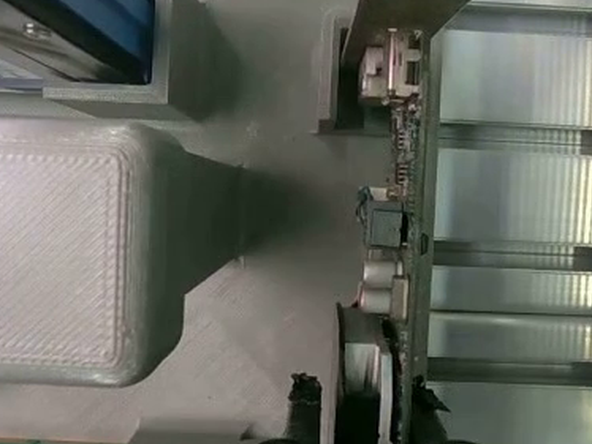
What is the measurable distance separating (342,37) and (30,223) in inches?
4.59

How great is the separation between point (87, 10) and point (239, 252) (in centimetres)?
9.7

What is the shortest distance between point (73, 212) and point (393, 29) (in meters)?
0.08

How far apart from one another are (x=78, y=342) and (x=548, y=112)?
0.18 meters

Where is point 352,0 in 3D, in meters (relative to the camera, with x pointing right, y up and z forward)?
(0.018, 0.072, 0.200)

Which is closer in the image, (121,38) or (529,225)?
(121,38)

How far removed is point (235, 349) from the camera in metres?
0.21

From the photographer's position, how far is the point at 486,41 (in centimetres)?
20.5

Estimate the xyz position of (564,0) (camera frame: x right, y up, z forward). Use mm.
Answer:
(90, 75, 203)

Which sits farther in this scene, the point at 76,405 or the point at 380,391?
the point at 76,405

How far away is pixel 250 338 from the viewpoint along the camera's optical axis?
0.21 m

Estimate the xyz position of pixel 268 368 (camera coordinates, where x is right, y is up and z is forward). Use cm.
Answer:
(-0.9, -4.9, 20.9)

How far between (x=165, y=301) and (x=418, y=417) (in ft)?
0.26

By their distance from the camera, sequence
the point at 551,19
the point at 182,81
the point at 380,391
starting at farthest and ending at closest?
the point at 551,19 → the point at 182,81 → the point at 380,391

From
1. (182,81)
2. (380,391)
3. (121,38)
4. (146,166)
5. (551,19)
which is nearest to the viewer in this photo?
(146,166)

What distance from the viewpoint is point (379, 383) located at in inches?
5.14

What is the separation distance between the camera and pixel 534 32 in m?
0.20

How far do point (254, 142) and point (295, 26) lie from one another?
0.04 m

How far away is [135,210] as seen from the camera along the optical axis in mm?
66

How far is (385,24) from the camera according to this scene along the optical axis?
118 mm

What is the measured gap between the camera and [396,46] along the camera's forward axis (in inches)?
4.86

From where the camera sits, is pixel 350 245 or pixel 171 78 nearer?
pixel 171 78

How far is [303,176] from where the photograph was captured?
0.20m
